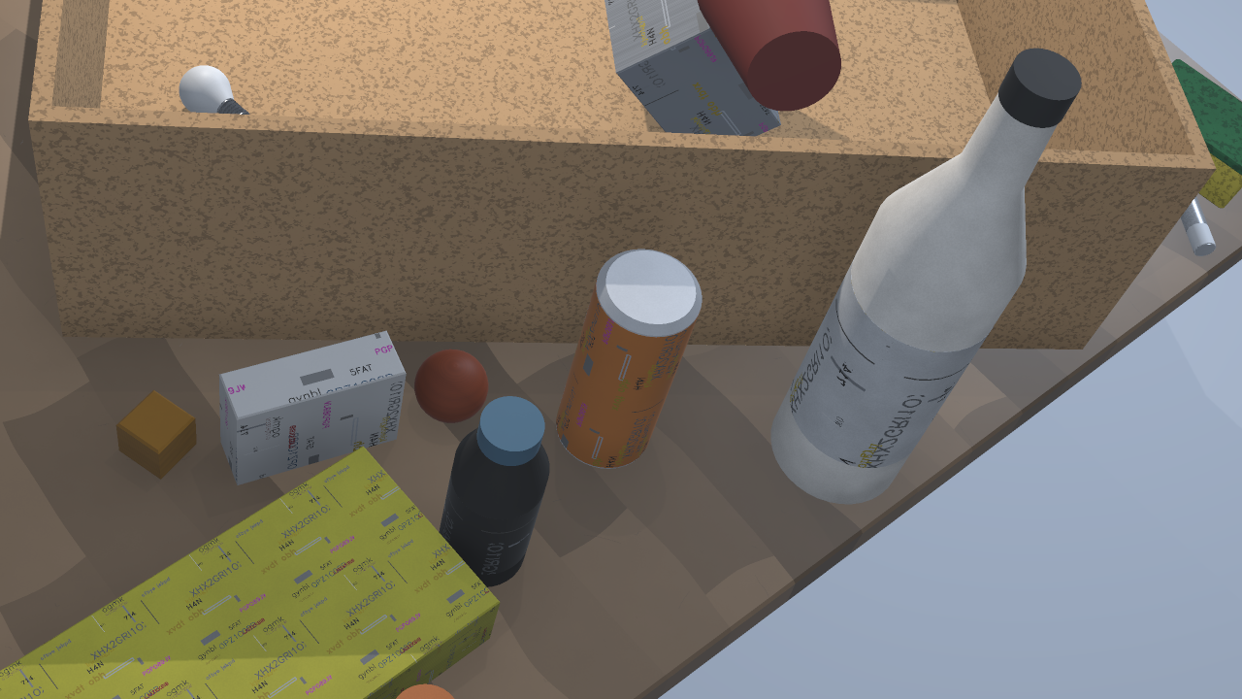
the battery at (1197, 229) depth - 1051mm
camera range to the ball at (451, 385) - 841mm
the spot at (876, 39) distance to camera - 1112mm
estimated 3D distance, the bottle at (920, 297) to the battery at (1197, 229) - 395mm
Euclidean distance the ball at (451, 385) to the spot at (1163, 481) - 1487mm
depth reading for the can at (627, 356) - 784mm
